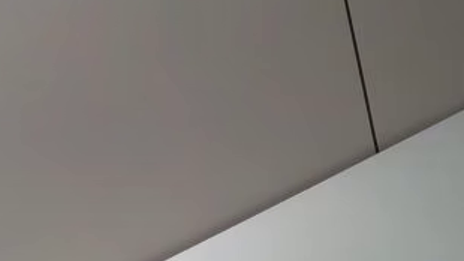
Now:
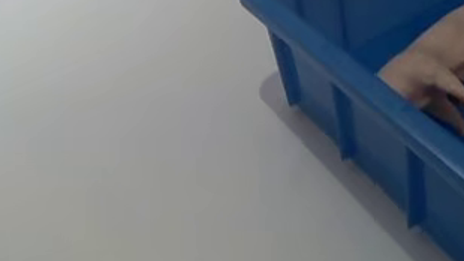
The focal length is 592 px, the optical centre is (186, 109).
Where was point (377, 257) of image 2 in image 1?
out of view
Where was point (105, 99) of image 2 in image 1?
out of view
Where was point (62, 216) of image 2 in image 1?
out of view
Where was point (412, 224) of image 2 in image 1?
out of view
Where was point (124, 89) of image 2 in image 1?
out of view
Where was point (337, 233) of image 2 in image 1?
out of view
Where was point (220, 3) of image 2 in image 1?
out of view
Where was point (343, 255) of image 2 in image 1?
out of view
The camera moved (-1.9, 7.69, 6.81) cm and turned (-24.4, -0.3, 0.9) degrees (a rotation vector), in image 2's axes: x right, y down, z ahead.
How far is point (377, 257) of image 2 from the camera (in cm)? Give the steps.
Match in image 1: out of view, so can't triangulate
Estimated depth: about 23.6 cm
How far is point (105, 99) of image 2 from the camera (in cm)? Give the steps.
Match in image 1: out of view, so can't triangulate
Estimated depth: about 35.7 cm
